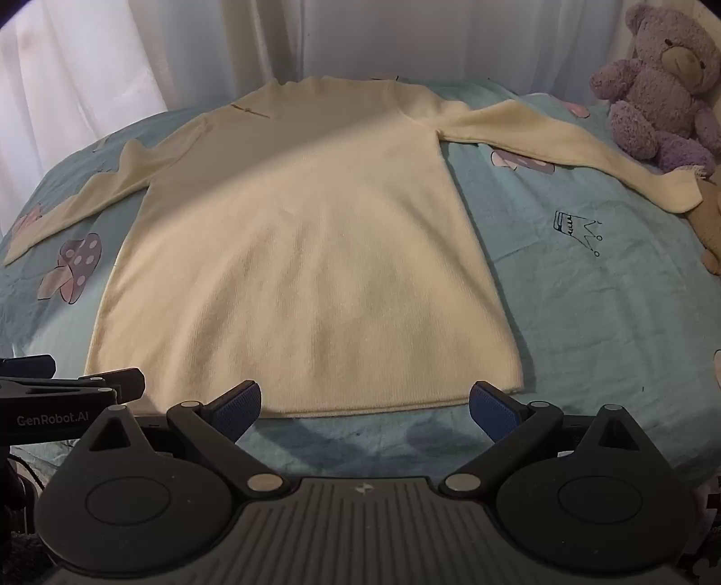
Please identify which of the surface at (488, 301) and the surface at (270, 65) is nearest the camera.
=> The closer one is the surface at (488, 301).
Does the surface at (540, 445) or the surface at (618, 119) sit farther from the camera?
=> The surface at (618, 119) is the farther one.
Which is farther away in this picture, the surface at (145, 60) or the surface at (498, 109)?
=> The surface at (145, 60) is more distant.
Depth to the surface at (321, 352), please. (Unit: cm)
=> About 24.3 cm from the camera.
